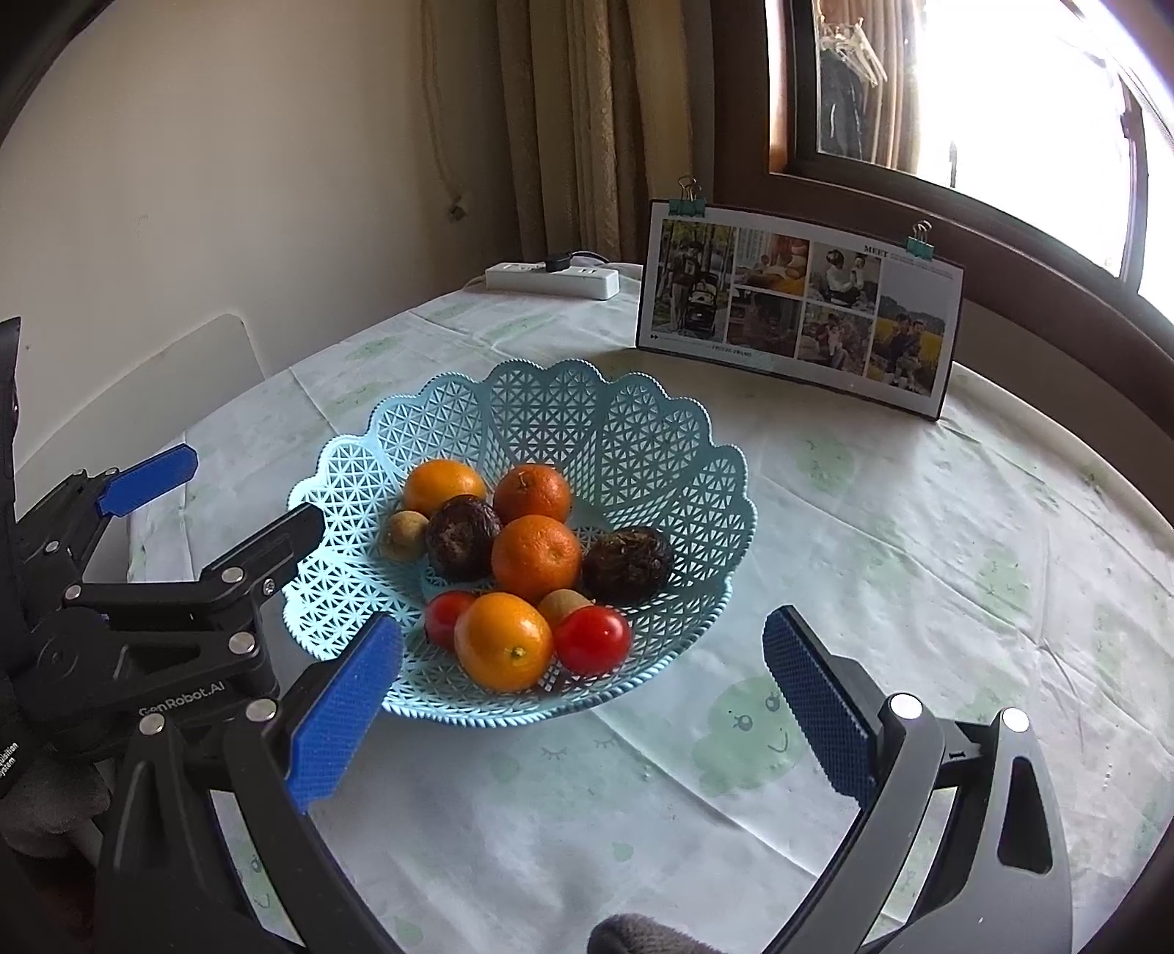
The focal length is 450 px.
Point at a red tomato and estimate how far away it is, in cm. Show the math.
Location: (593, 641)
Edges: (555, 640), (631, 640)
Size in pixels = 631 - 555 = 76 px
Physical size ~ 2.7 cm
Distance from the camera = focal length * physical size / size in pixels = 450 * 2.7 / 76 = 16.0 cm
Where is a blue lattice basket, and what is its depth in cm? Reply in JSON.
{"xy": [637, 455], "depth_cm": 25.4}
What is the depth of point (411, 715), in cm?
11.8
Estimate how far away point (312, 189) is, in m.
0.561
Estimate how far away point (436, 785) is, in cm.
14.5
